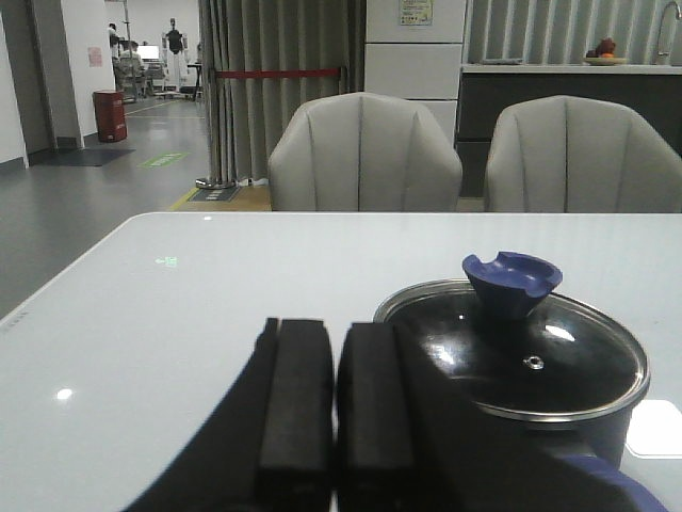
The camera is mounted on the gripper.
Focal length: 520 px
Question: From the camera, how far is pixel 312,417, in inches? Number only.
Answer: 3

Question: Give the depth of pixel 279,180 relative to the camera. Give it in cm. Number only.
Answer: 124

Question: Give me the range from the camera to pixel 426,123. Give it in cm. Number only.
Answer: 131

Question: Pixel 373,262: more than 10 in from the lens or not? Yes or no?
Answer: yes

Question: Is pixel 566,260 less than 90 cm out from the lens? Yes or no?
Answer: yes

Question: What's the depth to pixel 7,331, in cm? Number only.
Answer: 53

